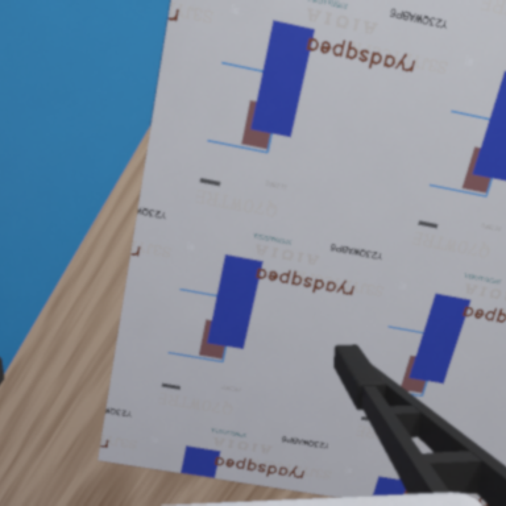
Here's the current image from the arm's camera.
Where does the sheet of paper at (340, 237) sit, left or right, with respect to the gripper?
right
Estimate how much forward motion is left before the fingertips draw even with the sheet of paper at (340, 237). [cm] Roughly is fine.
7 cm
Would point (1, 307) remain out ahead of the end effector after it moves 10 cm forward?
no
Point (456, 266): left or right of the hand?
right
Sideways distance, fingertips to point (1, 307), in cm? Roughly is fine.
left: 8 cm
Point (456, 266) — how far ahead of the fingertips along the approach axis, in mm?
73 mm
